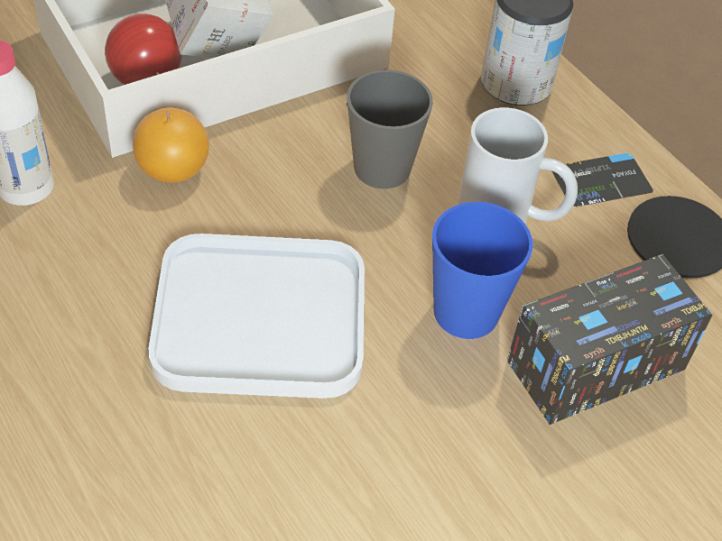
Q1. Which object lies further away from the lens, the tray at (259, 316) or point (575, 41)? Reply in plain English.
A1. For the tray at (259, 316) versus point (575, 41), the deeper object is point (575, 41).

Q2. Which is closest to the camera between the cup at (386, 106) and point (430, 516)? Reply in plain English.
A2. When the cup at (386, 106) and point (430, 516) are compared by distance to the camera, the closer is point (430, 516).

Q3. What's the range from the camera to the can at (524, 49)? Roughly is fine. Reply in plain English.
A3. The can at (524, 49) appears at a camera distance of 43 in.

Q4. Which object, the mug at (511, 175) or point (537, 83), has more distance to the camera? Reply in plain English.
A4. Between the mug at (511, 175) and point (537, 83), the more distant from the lens is point (537, 83).

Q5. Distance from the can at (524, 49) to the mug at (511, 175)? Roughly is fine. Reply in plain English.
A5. The Euclidean distance from the mug at (511, 175) to the can at (524, 49) measures 7 in.

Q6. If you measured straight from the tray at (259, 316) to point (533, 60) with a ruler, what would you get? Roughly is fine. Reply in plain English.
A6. Going straight from the tray at (259, 316) to point (533, 60) covers 15 in.

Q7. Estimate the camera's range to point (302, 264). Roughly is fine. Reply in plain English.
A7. From the lens, point (302, 264) is about 39 in away.

